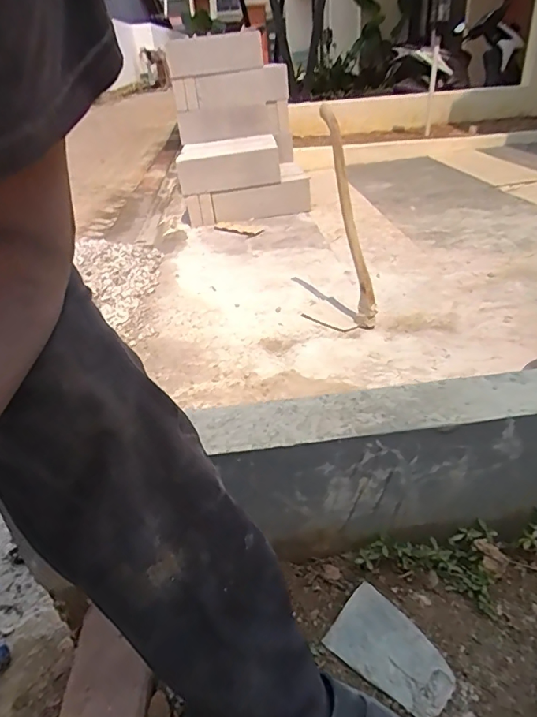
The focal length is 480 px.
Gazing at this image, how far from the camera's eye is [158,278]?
228.3cm

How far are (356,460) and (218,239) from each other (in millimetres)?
2287

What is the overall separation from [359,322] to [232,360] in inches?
18.04

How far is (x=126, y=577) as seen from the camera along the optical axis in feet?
1.14

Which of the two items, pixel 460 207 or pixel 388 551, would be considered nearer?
pixel 388 551

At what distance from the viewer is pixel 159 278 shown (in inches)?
89.80

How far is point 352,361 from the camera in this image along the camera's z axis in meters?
1.55

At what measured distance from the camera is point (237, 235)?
2725 millimetres

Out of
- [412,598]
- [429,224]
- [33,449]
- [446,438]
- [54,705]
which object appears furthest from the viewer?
[429,224]

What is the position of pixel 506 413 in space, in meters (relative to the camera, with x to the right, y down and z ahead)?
(0.301, 0.070, 0.614)

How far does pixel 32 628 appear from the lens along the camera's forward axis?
2.862ft

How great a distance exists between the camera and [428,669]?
23.01 inches

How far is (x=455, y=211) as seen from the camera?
2689 mm

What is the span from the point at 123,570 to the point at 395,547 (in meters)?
0.45

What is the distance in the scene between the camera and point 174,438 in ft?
1.14

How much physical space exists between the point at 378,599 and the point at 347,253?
177.1cm

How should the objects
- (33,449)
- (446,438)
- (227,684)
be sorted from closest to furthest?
(33,449)
(227,684)
(446,438)

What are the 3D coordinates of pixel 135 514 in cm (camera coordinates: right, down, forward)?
(-9.0, 10.6, 32.6)

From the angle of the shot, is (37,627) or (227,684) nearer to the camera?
(227,684)

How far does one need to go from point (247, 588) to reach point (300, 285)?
1.69m

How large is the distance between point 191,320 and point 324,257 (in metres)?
0.76

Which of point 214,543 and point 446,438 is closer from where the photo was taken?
point 214,543

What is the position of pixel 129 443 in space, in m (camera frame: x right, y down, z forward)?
(-0.090, 0.055, 0.311)
